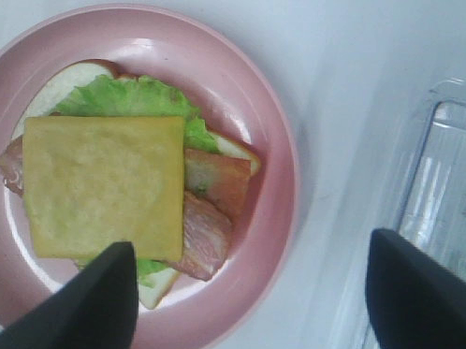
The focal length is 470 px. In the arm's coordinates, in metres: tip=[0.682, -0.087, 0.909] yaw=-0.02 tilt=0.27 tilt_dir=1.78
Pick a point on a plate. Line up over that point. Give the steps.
Plate: at (161, 43)
Going straight down, the gripper lands at: (253, 179)
Offset right in the image ≈ -0.057 m
Offset up in the image ≈ 0.076 m
Image right, in the arm's axes = (cos(yaw), sin(yaw)) = (cos(-0.02), sin(-0.02)) = (1.000, -0.020)
Image up, in the arm's axes = (-sin(yaw), cos(yaw)) = (0.020, 1.000)
Move = offset right × image right + offset up × image up = -0.057 × (1.000, -0.020) + 0.076 × (0.020, 1.000) = (-0.055, 0.077) m
Goal = tip + move = (0.682, -0.087) + (-0.055, 0.077) = (0.627, -0.010) m
Distance to move = √((-0.055)² + 0.077²) = 0.095 m
Lined up to begin with (within 0.02 m)? 0.095 ≥ 0.02, so no
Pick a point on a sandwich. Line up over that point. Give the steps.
Sandwich: at (110, 159)
Going straight down, the gripper lands at: (253, 179)
Offset right in the image ≈ -0.079 m
Offset up in the image ≈ 0.009 m
Image right, in the arm's axes = (cos(yaw), sin(yaw)) = (cos(-0.02), sin(-0.02)) = (1.000, -0.020)
Image up, in the arm's axes = (-sin(yaw), cos(yaw)) = (0.020, 1.000)
Move = offset right × image right + offset up × image up = -0.079 × (1.000, -0.020) + 0.009 × (0.020, 1.000) = (-0.079, 0.011) m
Goal = tip + move = (0.682, -0.087) + (-0.079, 0.011) = (0.603, -0.076) m
Distance to move = √((-0.079)² + 0.011²) = 0.080 m
Lined up to begin with (within 0.02 m)? 0.080 ≥ 0.02, so no
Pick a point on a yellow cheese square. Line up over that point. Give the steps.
Yellow cheese square: at (105, 178)
Going straight down, the gripper lands at: (253, 179)
Offset right in the image ≈ -0.083 m
Offset up in the image ≈ -0.002 m
Image right, in the arm's axes = (cos(yaw), sin(yaw)) = (cos(-0.02), sin(-0.02)) = (1.000, -0.020)
Image up, in the arm's axes = (-sin(yaw), cos(yaw)) = (0.020, 1.000)
Move = offset right × image right + offset up × image up = -0.083 × (1.000, -0.020) + (-0.002) × (0.020, 1.000) = (-0.083, 0.000) m
Goal = tip + move = (0.682, -0.087) + (-0.083, 0.000) = (0.599, -0.087) m
Distance to move = √((-0.083)² + 0.000²) = 0.083 m
Lined up to begin with (within 0.02 m)? 0.083 ≥ 0.02, so no
